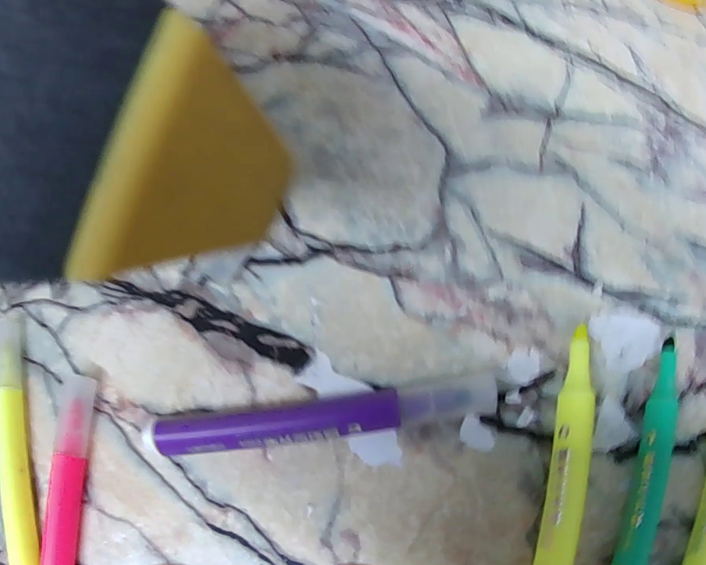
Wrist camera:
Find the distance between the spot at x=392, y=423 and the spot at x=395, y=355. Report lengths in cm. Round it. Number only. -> 3
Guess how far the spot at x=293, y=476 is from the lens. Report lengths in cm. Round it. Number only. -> 19
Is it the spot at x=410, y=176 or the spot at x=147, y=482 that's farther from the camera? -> spot at x=410, y=176
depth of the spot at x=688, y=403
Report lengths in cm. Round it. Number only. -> 18
